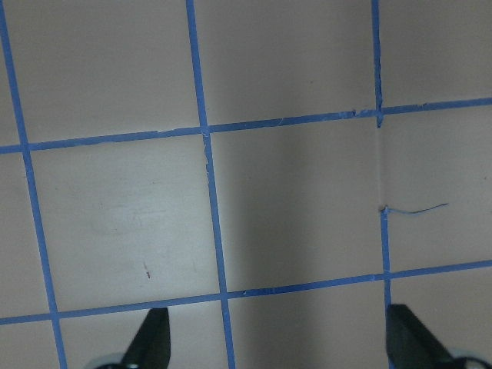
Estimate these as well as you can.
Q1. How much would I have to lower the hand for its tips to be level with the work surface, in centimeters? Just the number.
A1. 34.3

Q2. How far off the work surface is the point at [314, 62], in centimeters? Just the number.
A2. 0.0

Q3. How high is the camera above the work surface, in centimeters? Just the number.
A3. 49.3

